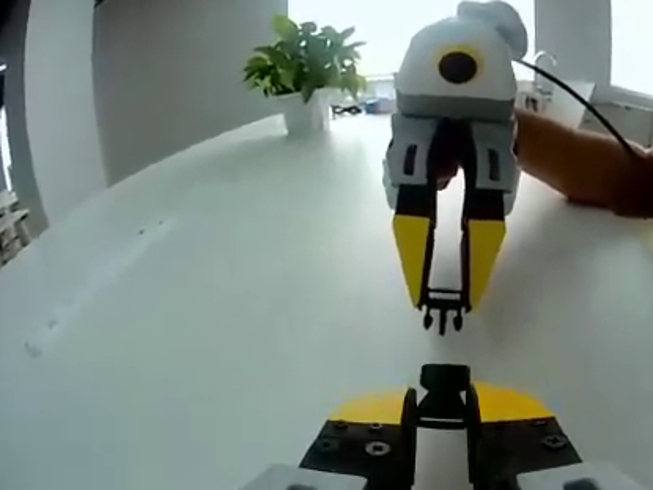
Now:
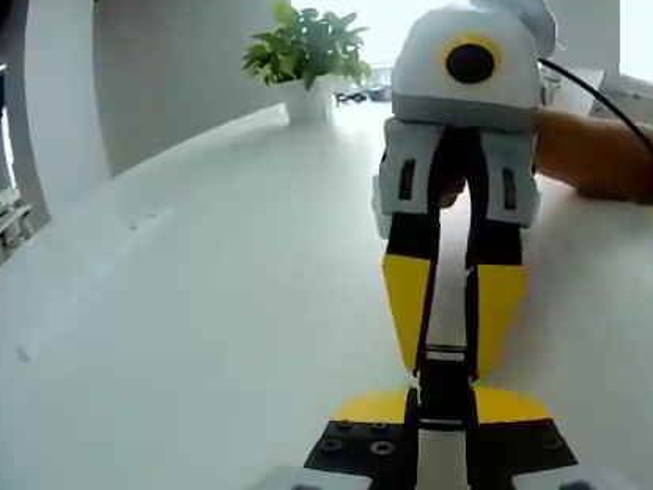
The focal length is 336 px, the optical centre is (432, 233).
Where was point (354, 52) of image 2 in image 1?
[351, 66]
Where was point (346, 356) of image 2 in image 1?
[351, 350]
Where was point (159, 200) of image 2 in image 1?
[162, 207]
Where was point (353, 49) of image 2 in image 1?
[350, 63]
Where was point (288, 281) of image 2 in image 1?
[294, 283]
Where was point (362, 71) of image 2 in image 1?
[359, 84]
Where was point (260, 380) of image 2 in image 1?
[270, 372]
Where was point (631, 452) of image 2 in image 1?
[616, 434]
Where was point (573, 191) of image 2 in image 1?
[563, 198]
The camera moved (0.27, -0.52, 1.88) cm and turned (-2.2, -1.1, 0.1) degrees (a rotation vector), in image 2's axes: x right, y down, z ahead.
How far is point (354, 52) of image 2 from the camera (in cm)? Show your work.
Same point in image 1: (351, 66)
Lens distortion: too large to triangulate
Estimated depth ~ 79.2 cm
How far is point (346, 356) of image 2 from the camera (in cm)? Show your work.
Same point in image 1: (351, 350)
Lens distortion: too large to triangulate
Estimated depth ~ 16.7 cm
